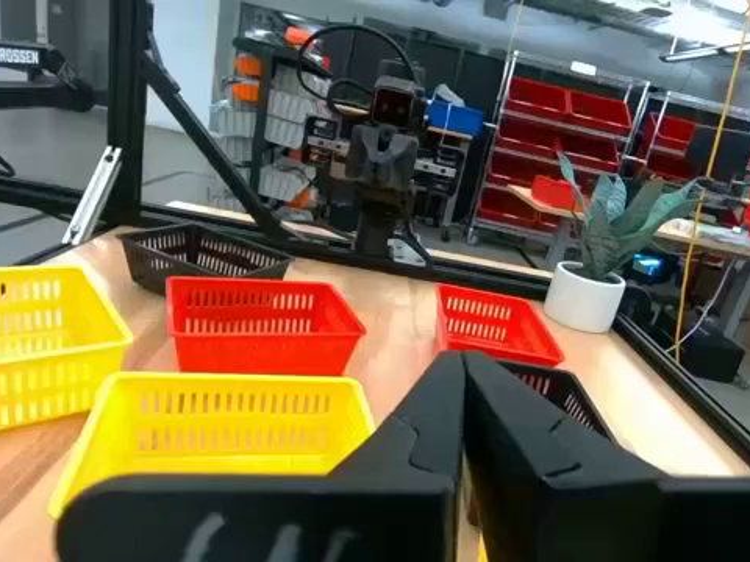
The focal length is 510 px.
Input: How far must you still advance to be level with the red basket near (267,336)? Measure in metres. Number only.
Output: 0.245
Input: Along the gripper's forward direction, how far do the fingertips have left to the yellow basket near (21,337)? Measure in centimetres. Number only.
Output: 26.1
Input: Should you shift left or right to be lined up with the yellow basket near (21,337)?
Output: left
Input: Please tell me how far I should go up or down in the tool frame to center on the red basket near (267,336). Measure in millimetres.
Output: down: 114
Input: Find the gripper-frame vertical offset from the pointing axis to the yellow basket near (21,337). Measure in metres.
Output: down: 0.123
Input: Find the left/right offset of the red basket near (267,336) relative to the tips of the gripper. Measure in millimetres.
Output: left: 115
